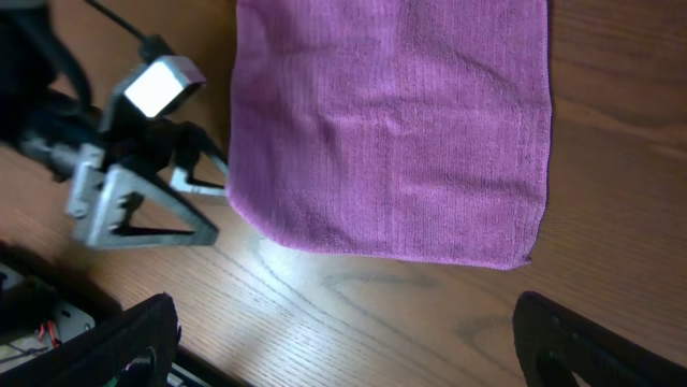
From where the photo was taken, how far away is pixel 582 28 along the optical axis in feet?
0.969

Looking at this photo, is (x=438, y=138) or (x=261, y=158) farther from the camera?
(x=261, y=158)

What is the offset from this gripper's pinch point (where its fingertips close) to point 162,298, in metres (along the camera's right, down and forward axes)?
(-0.046, -0.007, -0.005)

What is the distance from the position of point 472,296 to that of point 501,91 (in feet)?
0.621

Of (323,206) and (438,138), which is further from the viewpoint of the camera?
(323,206)

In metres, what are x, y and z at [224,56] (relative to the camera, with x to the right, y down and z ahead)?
(-0.127, -0.149, 0.382)

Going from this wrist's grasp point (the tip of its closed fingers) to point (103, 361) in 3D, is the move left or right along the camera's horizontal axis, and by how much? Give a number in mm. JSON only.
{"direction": "left", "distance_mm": 46}

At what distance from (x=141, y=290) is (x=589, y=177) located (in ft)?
1.638

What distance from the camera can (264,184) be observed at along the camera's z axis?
1.217 feet

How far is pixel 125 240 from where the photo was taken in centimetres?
23.6

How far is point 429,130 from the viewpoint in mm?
331

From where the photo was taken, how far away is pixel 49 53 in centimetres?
22.7

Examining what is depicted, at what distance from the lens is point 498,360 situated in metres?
0.326

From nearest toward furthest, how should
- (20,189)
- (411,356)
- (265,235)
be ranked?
(411,356)
(265,235)
(20,189)

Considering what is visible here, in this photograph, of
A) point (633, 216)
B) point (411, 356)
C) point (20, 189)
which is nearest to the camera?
point (633, 216)

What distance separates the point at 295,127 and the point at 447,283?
0.217 m

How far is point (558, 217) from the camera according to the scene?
307 millimetres

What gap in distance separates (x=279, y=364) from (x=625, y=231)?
1.183 ft

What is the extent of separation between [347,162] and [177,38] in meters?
0.246

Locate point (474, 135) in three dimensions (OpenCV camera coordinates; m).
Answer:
(0.124, -0.051, 0.321)

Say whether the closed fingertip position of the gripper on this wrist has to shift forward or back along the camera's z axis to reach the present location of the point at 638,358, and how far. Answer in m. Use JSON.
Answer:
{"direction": "back", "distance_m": 0.035}

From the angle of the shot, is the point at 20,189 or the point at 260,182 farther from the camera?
the point at 20,189

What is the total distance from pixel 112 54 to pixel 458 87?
40.6 centimetres

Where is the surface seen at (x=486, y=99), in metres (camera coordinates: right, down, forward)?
(0.130, -0.082, 0.309)

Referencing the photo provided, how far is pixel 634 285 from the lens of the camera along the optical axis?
0.969 feet

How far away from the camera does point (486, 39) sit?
12.37 inches

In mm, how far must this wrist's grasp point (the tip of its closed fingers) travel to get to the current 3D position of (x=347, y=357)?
303
